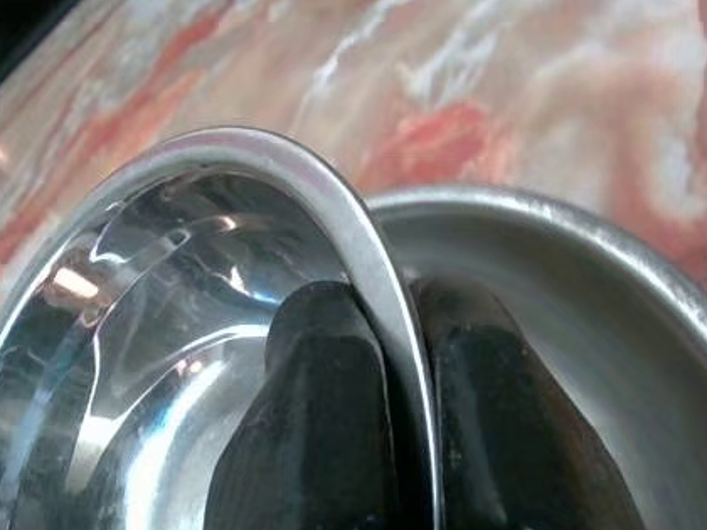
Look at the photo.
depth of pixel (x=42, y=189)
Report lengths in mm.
About 496 mm from the camera.
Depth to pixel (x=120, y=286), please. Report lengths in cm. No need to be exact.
It's 16 cm away.
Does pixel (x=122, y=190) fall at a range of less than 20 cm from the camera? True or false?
True.
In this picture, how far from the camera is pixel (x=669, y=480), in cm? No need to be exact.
12 cm, roughly.
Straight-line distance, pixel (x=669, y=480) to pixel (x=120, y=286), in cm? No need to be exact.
12 cm or so.
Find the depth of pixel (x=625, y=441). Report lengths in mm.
Roughly 129 mm.
